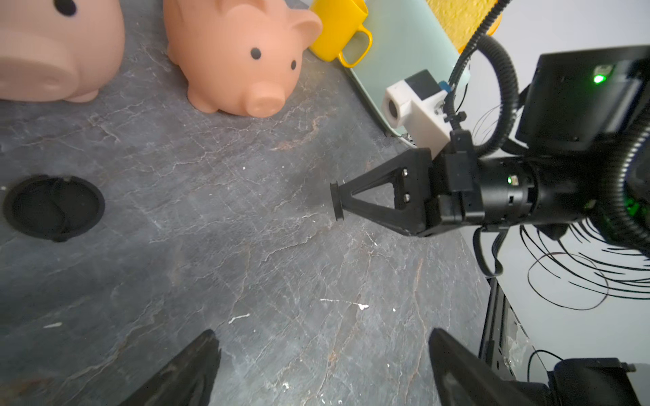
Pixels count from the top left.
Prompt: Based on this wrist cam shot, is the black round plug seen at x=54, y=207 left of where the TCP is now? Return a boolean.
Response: True

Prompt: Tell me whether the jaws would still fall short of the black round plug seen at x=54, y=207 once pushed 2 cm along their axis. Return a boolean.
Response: True

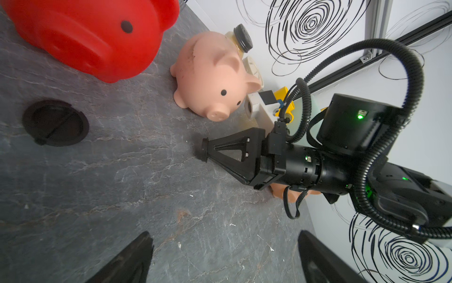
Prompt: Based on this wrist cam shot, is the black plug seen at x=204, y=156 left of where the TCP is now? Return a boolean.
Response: True

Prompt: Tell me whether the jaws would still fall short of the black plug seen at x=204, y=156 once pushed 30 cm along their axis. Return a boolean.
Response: False

